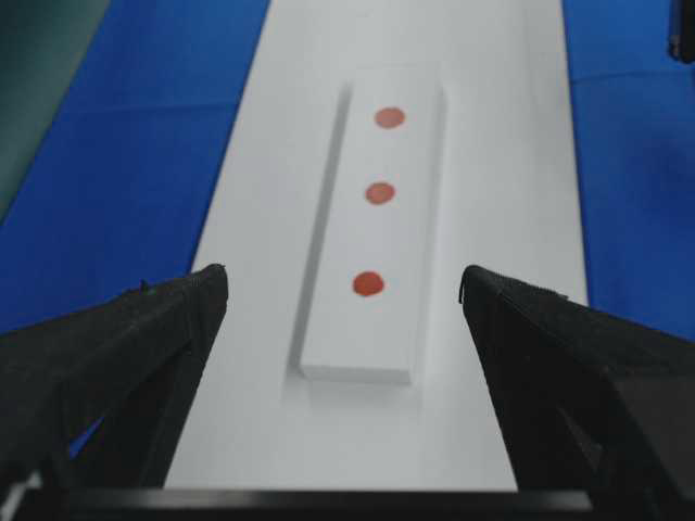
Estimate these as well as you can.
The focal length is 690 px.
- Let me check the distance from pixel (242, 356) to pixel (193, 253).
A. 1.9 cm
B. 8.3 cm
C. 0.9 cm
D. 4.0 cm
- B.
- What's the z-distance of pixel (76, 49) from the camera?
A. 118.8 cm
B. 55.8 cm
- B.
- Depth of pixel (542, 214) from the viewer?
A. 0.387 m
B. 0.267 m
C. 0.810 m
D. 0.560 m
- A.
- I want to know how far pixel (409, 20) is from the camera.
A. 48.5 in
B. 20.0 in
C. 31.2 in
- B.
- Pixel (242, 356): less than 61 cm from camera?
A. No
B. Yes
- B.
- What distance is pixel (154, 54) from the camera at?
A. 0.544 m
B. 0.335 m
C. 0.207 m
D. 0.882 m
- A.
